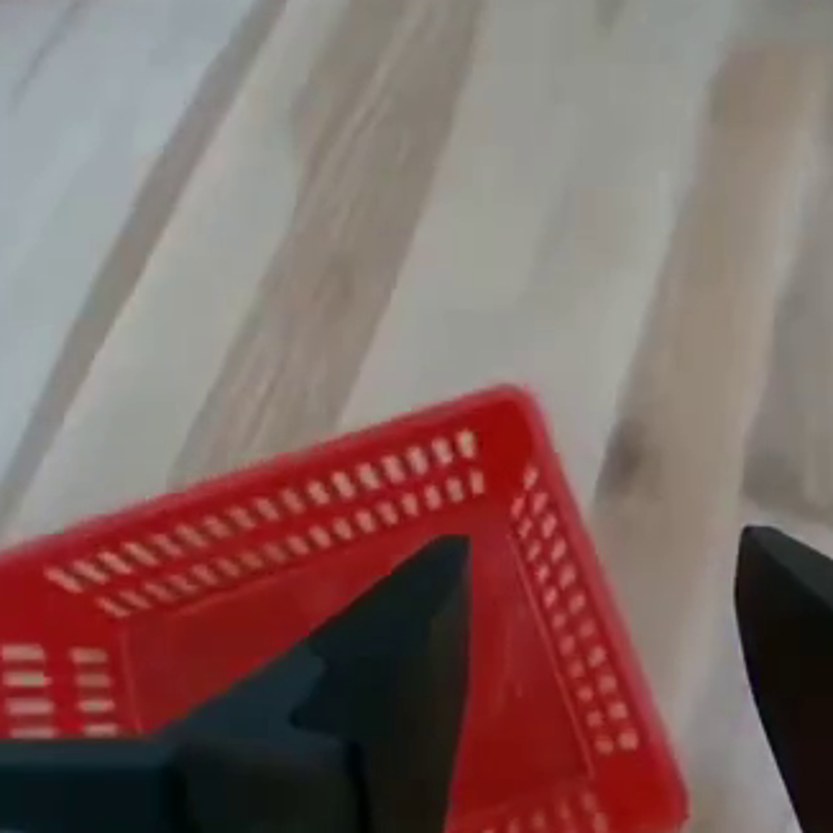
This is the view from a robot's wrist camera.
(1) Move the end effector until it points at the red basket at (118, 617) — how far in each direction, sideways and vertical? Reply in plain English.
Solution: Depth aside, aligning with the red basket needs a move of 128 millimetres to the left and 84 millimetres down.
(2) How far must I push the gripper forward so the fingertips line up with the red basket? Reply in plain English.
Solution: In the pointing direction, the distance still to close between the jaws and the red basket is 114 millimetres.
